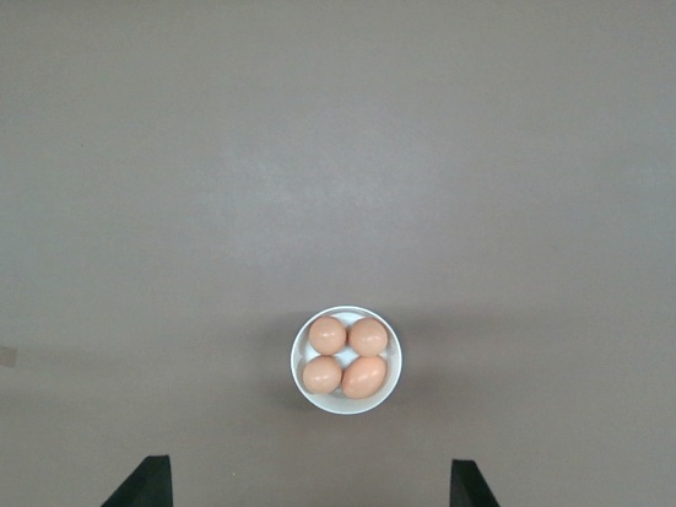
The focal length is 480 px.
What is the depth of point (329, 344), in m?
0.507
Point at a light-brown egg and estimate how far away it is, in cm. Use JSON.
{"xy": [323, 371], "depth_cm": 50.8}
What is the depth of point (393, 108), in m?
0.532
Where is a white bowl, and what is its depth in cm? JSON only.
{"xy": [334, 402], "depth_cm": 52.7}
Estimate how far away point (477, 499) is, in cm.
12.2
